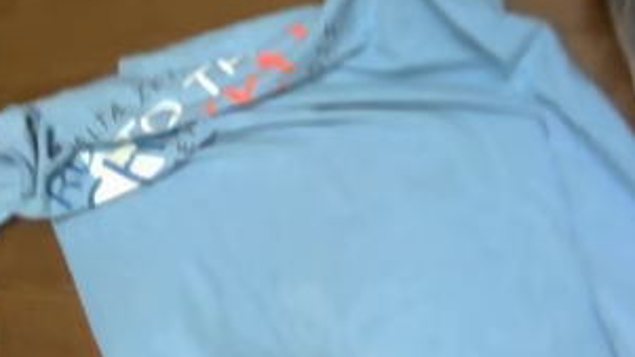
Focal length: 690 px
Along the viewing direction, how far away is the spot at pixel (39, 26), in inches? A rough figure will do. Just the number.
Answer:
27
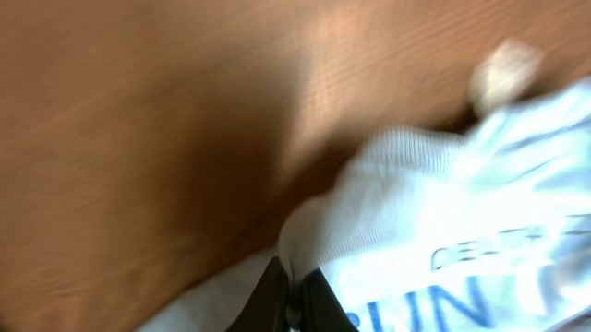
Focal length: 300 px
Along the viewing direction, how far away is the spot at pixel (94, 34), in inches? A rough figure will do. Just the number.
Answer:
6
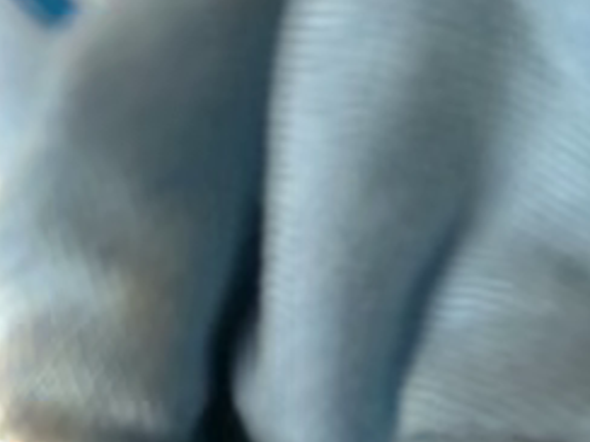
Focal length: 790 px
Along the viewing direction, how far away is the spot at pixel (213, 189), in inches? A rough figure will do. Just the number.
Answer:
3
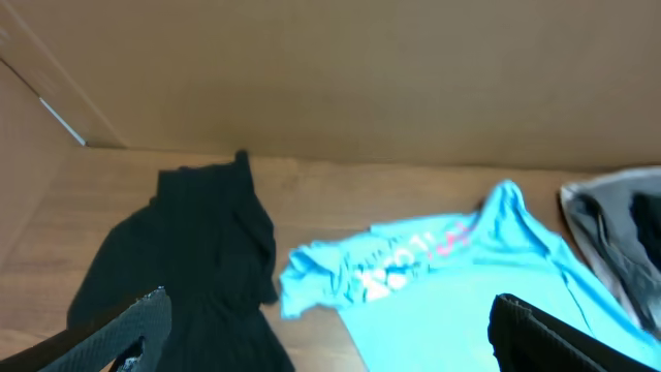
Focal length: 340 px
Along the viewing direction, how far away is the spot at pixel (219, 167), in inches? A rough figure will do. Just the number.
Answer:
28
